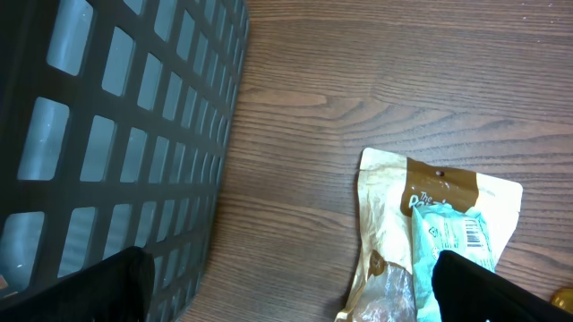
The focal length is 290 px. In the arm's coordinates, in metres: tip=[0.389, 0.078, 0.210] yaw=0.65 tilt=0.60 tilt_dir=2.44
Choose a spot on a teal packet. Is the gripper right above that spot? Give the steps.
Teal packet: at (448, 229)
Where the gripper would land: (314, 219)
Offset right in the picture: about 0.116 m
Offset up in the picture: about -0.004 m
Picture right, in the arm's axes = (cos(yaw), sin(yaw)) = (cos(0.65), sin(0.65)) = (0.796, 0.605)
Picture up, in the arm's axes = (-sin(yaw), cos(yaw)) = (-0.605, 0.796)
Move = offset right * picture right + offset up * picture up = 0.116 * (0.796, 0.605) + (-0.004) * (-0.605, 0.796) = (0.095, 0.067) m
Goal = tip + move = (0.389, 0.078) + (0.095, 0.067) = (0.484, 0.145) m
Length of the move = sqrt(0.095^2 + 0.067^2) = 0.116 m
Lined up (within 0.02 m)? 0.116 >= 0.02, so no
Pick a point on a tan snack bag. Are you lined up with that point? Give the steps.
Tan snack bag: at (403, 183)
Where the gripper would land: (314, 219)
Offset right in the picture: about 0.084 m
Offset up in the picture: about 0.036 m
Picture right, in the arm's axes = (cos(yaw), sin(yaw)) = (cos(0.65), sin(0.65)) = (0.796, 0.605)
Picture up, in the arm's axes = (-sin(yaw), cos(yaw)) = (-0.605, 0.796)
Move = offset right * picture right + offset up * picture up = 0.084 * (0.796, 0.605) + 0.036 * (-0.605, 0.796) = (0.045, 0.079) m
Goal = tip + move = (0.389, 0.078) + (0.045, 0.079) = (0.434, 0.157) m
Length of the move = sqrt(0.045^2 + 0.079^2) = 0.091 m
Lined up (within 0.02 m)? 0.091 >= 0.02, so no
